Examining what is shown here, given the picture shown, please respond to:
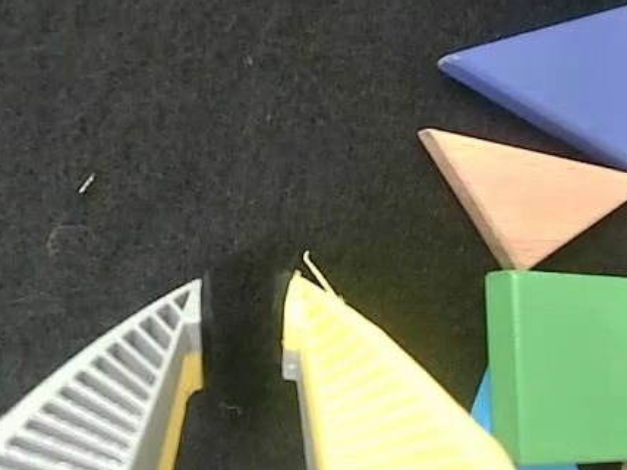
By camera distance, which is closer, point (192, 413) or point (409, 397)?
point (409, 397)

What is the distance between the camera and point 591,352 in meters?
0.14

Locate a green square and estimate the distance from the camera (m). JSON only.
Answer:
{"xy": [570, 362], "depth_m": 0.136}

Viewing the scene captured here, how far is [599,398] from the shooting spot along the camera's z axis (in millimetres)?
138

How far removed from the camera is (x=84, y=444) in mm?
86

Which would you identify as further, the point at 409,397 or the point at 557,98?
the point at 557,98

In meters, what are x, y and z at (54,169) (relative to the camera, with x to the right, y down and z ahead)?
(-0.052, -0.013, 0.129)

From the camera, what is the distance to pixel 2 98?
12.7 centimetres

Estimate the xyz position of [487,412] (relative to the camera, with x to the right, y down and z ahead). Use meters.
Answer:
(0.035, 0.036, 0.144)

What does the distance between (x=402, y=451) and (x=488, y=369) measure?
2.62 inches

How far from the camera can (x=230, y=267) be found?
13.6 cm

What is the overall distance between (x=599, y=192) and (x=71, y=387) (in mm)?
108

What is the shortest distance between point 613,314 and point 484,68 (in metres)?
0.06

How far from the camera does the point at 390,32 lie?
14.0cm

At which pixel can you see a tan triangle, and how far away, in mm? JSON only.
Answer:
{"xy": [526, 195], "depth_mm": 138}

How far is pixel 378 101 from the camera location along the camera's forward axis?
0.14 m

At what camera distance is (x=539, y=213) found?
5.43 inches

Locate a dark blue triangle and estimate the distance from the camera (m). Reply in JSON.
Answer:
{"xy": [601, 78], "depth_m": 0.142}

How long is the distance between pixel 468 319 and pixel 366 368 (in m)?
0.05
